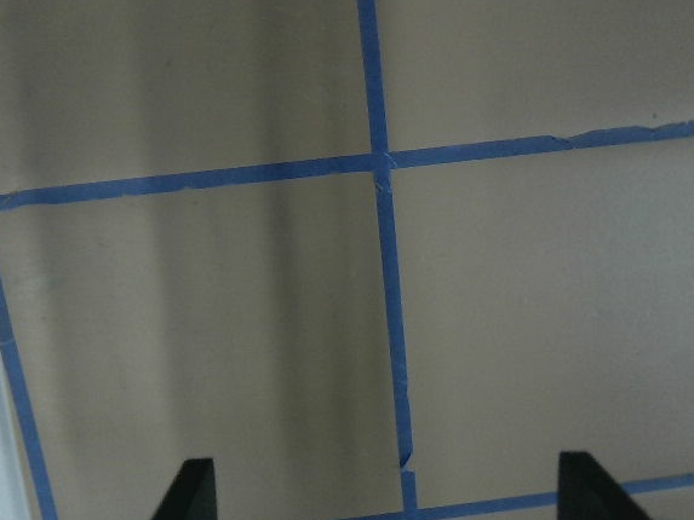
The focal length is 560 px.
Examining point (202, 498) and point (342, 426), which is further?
point (342, 426)

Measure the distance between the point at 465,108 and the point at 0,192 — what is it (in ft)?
0.899

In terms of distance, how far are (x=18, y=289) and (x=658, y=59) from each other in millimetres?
402

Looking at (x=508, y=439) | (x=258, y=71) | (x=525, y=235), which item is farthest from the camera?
(x=508, y=439)

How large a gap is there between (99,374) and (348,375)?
0.155 metres

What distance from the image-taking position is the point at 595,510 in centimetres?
12.4

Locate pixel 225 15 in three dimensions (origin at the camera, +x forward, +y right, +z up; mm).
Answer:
(312, -67, 136)

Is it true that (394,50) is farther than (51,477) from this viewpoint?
No

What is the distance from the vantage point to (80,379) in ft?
1.143

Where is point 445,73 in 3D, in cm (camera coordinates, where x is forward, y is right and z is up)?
(32.5, 5.6, 10.7)

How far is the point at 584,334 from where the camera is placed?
362mm

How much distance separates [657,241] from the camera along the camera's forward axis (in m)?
0.352

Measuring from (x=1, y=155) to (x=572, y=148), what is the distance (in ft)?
1.090

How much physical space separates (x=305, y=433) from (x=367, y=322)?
8.5 centimetres

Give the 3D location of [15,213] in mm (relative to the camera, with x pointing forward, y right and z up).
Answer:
(326, -194, 27)

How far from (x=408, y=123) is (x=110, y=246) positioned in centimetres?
19.0

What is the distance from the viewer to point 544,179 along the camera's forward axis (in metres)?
0.341

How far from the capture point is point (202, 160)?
32.7cm

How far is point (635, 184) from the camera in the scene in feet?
1.130

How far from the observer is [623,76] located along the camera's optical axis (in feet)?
1.087

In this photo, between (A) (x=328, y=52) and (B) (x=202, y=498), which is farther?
(A) (x=328, y=52)

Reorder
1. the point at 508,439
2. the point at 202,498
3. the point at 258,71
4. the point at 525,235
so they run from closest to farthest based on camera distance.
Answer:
the point at 202,498 → the point at 258,71 → the point at 525,235 → the point at 508,439

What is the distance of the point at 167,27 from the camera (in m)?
0.312
